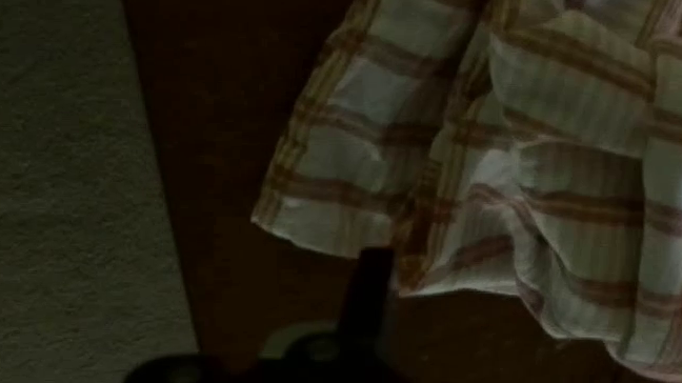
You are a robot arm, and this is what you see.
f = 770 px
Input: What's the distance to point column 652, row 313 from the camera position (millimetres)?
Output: 252 mm
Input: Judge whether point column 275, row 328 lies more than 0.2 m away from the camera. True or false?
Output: True
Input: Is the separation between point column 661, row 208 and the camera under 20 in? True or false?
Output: True
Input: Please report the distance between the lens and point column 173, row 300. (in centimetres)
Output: 114.6 cm
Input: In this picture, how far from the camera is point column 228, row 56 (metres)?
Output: 0.268 m
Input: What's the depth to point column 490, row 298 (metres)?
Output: 0.349 m
